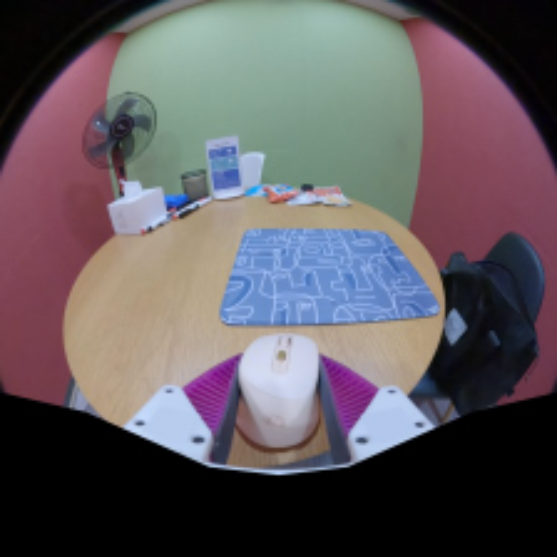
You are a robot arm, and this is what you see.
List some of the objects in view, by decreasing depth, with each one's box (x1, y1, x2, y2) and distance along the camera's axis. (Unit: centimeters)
- snack packet: [244, 184, 266, 196]; 69.7 cm
- snack packet: [313, 186, 351, 206]; 63.1 cm
- snack packet: [286, 191, 321, 206]; 61.0 cm
- dark mesh pen holder: [182, 169, 209, 201]; 60.0 cm
- snack packet: [264, 184, 298, 204]; 59.5 cm
- white sign stand: [206, 137, 244, 199]; 57.0 cm
- white tissue box: [107, 186, 167, 234]; 44.8 cm
- blue patterned mouse pad: [221, 229, 440, 326]; 31.3 cm

